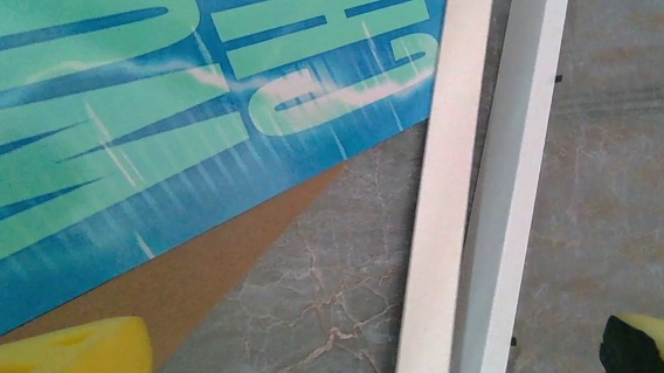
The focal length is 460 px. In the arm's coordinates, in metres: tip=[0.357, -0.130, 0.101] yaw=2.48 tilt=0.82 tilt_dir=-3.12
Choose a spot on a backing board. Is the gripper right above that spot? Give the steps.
Backing board: pixel (175, 285)
Going straight down, the gripper lands at: (218, 276)
Offset right in the image ≈ -0.014 m
Offset up in the image ≈ -0.001 m
Image right, in the arm's axes = (cos(yaw), sin(yaw)) = (cos(2.48), sin(2.48)) = (-0.789, 0.614)
Image up, in the arm's axes = (-sin(yaw), cos(yaw)) = (-0.614, -0.789)
Move = offset right * image right + offset up * image up = -0.014 * (-0.789, 0.614) + (-0.001) * (-0.614, -0.789) = (0.012, -0.008) m
New position = tip + move = (0.357, -0.130) + (0.012, -0.008) = (0.369, -0.138) m
Length of the move = sqrt(0.012^2 + (-0.008)^2) = 0.014 m
Lined up (within 0.02 m)? 0.014 < 0.02, so yes
